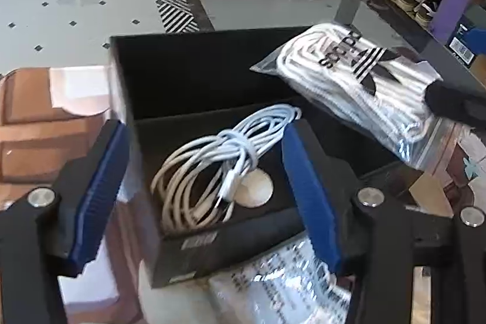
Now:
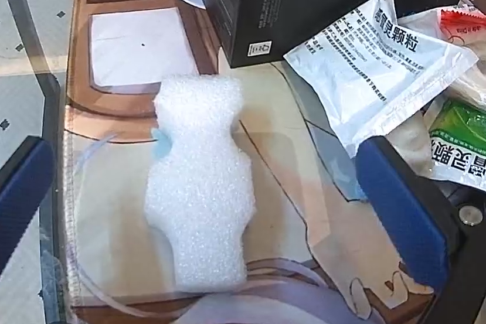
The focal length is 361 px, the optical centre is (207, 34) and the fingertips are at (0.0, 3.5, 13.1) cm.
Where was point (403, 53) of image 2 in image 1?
[335, 308]
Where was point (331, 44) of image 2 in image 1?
[260, 282]
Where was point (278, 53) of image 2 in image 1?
[204, 274]
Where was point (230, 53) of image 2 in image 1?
[151, 275]
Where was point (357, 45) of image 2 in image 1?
[289, 288]
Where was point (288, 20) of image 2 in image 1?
[214, 256]
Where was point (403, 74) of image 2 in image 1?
out of view
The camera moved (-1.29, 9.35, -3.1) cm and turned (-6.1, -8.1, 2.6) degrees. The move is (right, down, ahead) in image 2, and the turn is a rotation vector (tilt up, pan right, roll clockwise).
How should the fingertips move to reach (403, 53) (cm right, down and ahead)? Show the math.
Same point in image 1: (335, 308)
Lens distortion: too large to triangulate
Depth by eye ≈ 14.3 cm
Right of the camera ≈ 8.7 cm
Down from the camera ≈ 0.9 cm
Offset = (right, down, depth) − fingertips = (8.7, 0.9, 14.3) − (0.0, 3.5, 13.1) = (8.7, -2.6, 1.2) cm
Would the fingertips close on that exact spot? no
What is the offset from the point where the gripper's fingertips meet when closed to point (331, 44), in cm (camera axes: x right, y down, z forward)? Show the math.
Same point in image 1: (260, 282)
Lens distortion: too large to triangulate
Depth by eye ≈ 17.5 cm
Right of the camera ≈ 6.3 cm
Down from the camera ≈ 0.5 cm
Offset = (right, down, depth) − fingertips = (6.3, 0.5, 17.5) − (0.0, 3.5, 13.1) = (6.3, -3.0, 4.4) cm
Would the fingertips close on that exact spot? no
